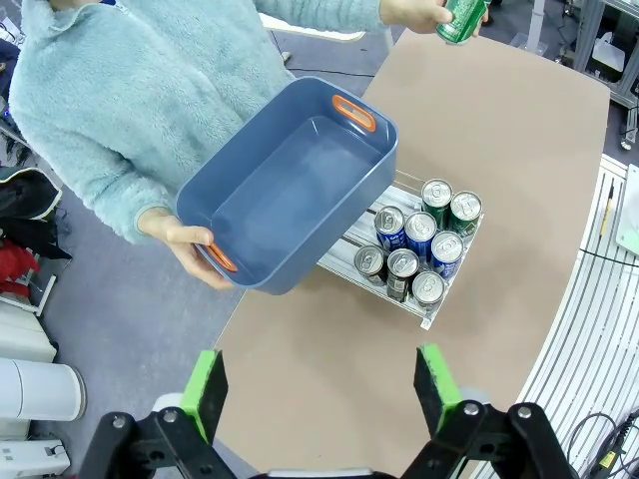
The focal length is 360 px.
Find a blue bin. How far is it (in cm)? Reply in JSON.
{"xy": [290, 184], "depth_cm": 59.0}
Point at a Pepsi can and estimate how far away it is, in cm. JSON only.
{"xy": [389, 219], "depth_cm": 58.3}
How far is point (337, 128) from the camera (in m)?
0.602
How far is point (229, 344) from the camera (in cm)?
75.0
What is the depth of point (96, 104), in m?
0.468
